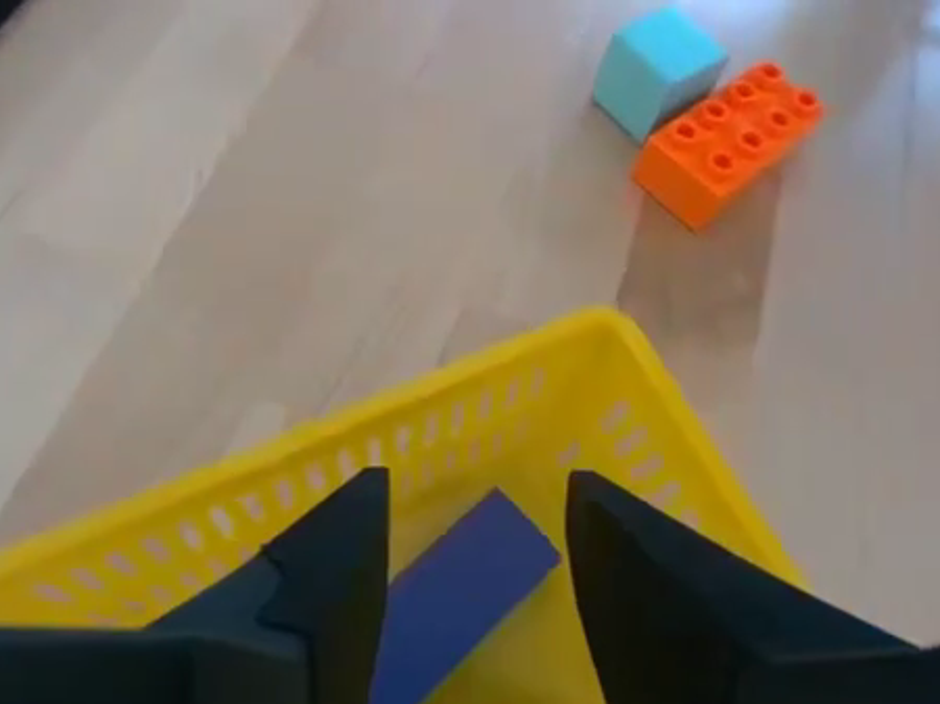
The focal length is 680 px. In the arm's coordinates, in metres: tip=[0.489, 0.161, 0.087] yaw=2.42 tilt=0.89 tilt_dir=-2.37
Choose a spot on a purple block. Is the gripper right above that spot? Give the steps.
Purple block: pixel (462, 573)
Going straight down, the gripper lands at: (442, 588)
Offset right in the picture ≈ 0.005 m
Offset up in the picture ≈ 0.004 m
Picture right, in the arm's axes = (cos(yaw), sin(yaw)) = (cos(2.42), sin(2.42)) = (-0.751, 0.661)
Picture up, in the arm's axes = (-sin(yaw), cos(yaw)) = (-0.661, -0.751)
Move = offset right × picture right + offset up × picture up = 0.005 × (-0.751, 0.661) + 0.004 × (-0.661, -0.751) = (-0.006, 0.000) m
Goal = tip + move = (0.489, 0.161) + (-0.006, 0.000) = (0.483, 0.161) m
Length of the move = √((-0.006)² + 0.000²) = 0.006 m
Lined up (within 0.02 m)? 0.006 < 0.02, so yes
